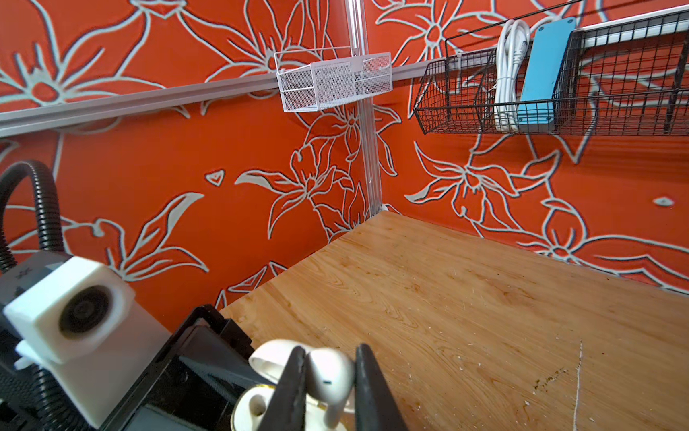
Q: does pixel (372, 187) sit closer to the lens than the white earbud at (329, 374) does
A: Nope
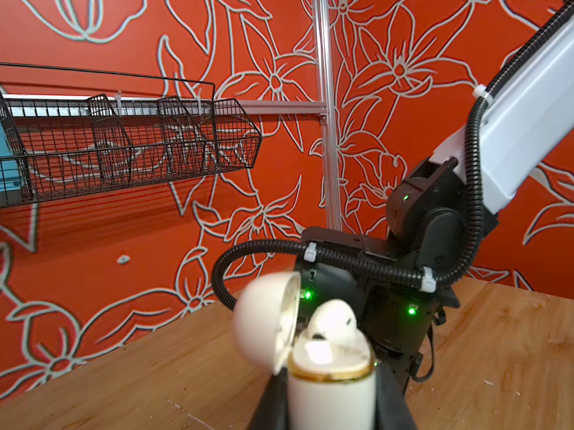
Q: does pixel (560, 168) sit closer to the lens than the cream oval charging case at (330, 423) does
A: Nope
